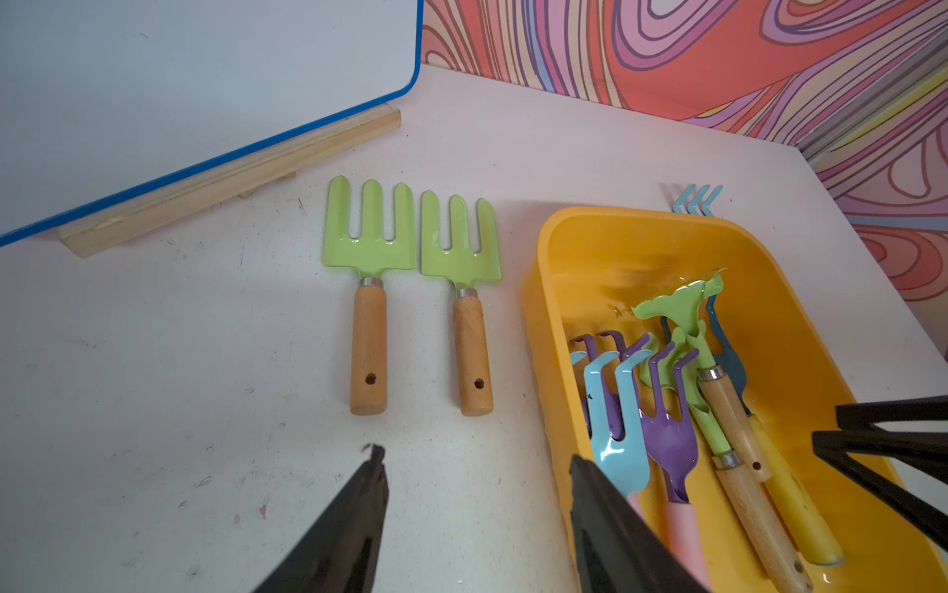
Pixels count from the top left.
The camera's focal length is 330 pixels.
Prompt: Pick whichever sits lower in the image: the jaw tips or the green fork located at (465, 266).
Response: The jaw tips.

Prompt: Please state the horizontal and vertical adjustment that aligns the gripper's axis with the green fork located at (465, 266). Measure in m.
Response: Left: 0.008 metres; down: 0.021 metres.

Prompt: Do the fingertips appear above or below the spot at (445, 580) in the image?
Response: Above.

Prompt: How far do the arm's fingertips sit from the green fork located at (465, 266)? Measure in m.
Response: 0.197 metres.

